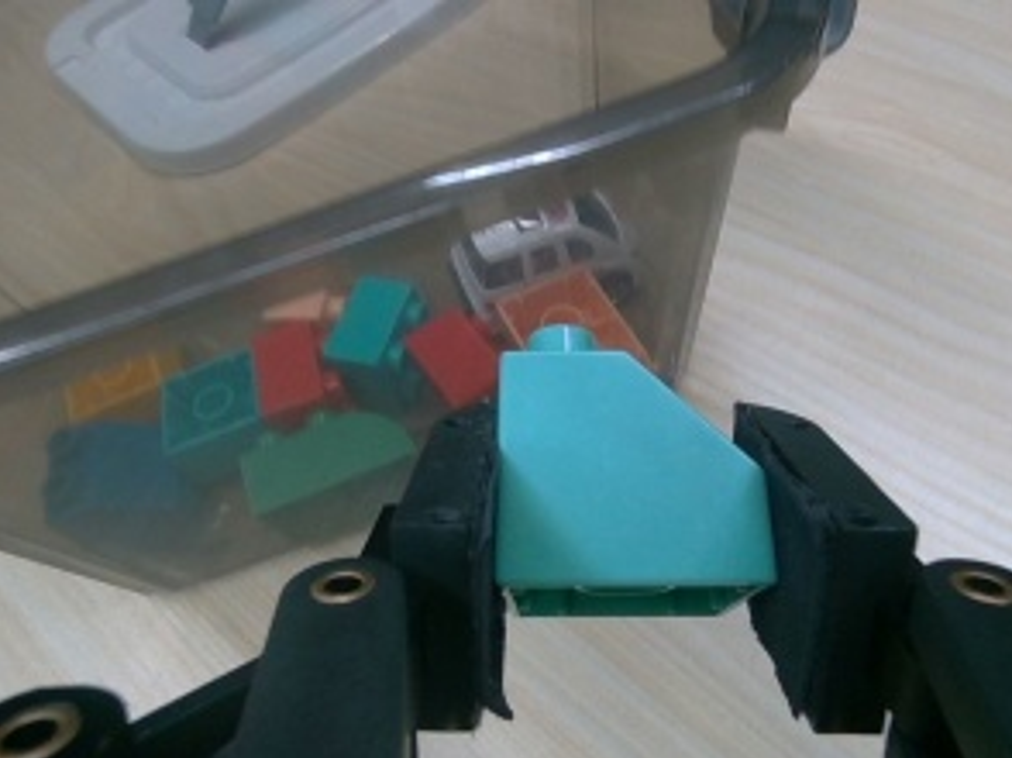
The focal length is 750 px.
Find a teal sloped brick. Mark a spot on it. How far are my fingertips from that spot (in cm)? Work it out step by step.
Where the fingertips would meet: pixel (614, 470), depth ~ 11.2 cm
Teal sloped brick: pixel (621, 480), depth ~ 9.1 cm
Ahead = object depth - fingertip depth = 9.1 - 11.2 = -2.1 cm
Right of the fingertips ~ -0.1 cm
Down from the fingertips ~ 0.0 cm
Straight-line distance = sqrt(ahead**2 + right**2 + down**2) = sqrt((-2.1)**2 + (-0.1)**2 + 0.0**2) = 2.1 cm
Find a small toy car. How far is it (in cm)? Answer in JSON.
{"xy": [545, 242], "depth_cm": 14.8}
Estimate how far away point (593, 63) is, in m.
0.250
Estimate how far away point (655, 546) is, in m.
0.087
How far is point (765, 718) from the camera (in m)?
0.193
